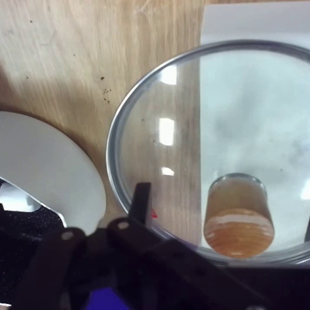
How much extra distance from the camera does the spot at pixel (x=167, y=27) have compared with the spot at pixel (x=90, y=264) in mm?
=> 116 mm
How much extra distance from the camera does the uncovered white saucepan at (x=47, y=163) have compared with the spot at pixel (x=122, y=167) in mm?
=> 33 mm
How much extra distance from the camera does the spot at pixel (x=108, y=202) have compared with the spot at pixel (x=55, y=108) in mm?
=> 46 mm
